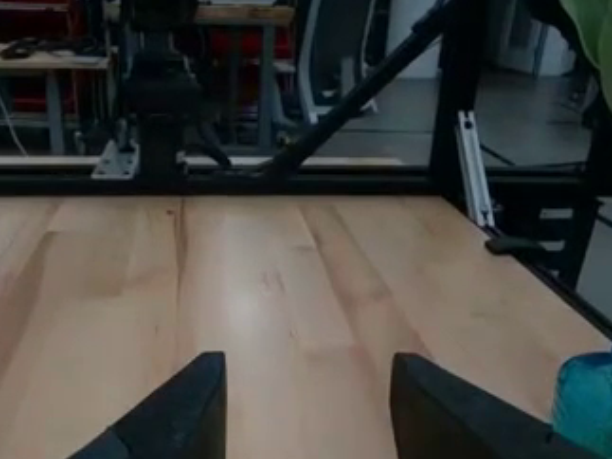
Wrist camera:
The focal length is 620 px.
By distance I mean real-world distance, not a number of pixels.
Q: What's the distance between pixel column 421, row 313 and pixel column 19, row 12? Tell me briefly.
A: Somewhere around 333 centimetres.
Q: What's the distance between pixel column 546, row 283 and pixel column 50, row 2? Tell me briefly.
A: Somewhere around 326 centimetres.
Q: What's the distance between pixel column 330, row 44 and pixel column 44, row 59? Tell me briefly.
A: Somewhere around 139 centimetres.
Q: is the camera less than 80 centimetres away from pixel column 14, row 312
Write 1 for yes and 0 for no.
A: 1
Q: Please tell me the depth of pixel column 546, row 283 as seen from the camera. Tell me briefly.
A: 58 centimetres or so.
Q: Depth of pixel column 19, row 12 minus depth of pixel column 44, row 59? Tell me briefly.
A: Pixel column 19, row 12 is farther by 60 centimetres.
